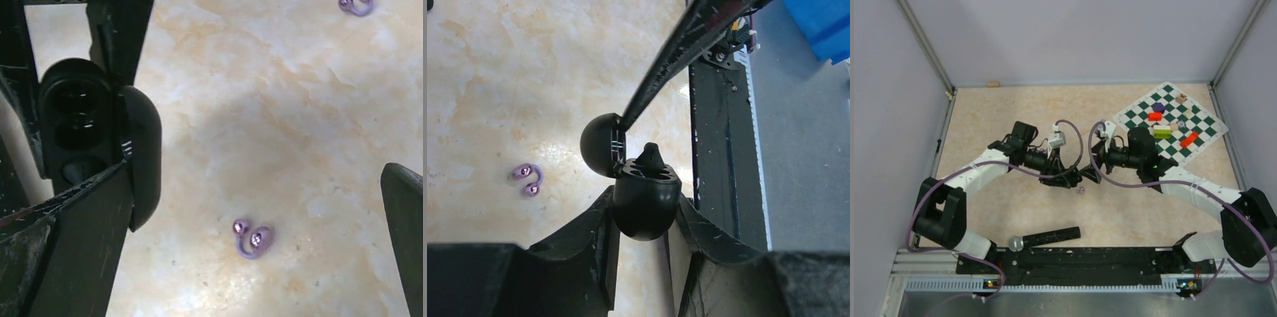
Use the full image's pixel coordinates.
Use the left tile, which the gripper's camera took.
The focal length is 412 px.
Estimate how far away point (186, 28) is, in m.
0.378
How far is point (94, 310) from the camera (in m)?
0.113
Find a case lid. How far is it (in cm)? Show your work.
Position in the image: (145, 146)
Opposite edges: (127, 158), (161, 156)
Size in pixels = √((161 - 127)² + (158 - 156)²) = 34 px
Physical size ≈ 1.4 cm
Distance from the camera = focal length × physical size / size in pixels = 412 × 1.4 / 34 = 17.0 cm
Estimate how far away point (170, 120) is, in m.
0.343
